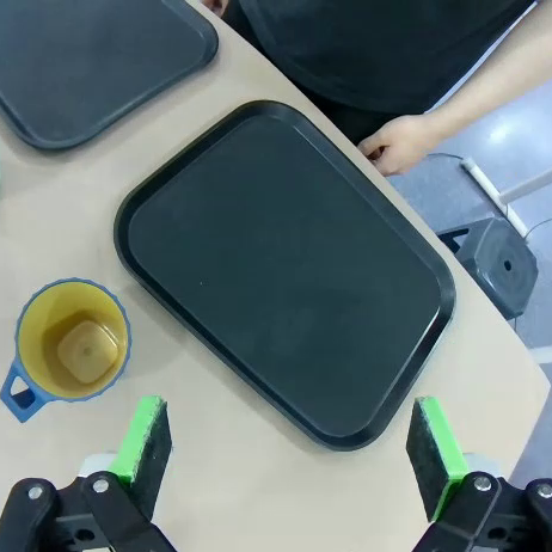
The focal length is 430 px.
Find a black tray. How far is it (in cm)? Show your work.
Location: (259, 235)
Endpoints: (178, 157), (412, 384)
Span in pixels = sqrt((412 - 178)^2 + (384 - 157)^2) = 326 px
Physical span ≈ 34.5 cm
Depth = focal length * physical span / span in pixels = 430 * 34.5 / 326 = 45.5 cm
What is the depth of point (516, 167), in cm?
199.5
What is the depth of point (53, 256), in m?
0.355
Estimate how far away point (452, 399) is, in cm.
49.4
